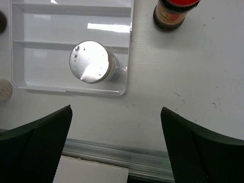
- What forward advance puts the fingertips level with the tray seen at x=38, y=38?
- 9.8 inches
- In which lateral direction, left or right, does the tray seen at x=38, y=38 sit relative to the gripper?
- left
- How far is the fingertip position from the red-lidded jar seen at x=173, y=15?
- 7.8 inches
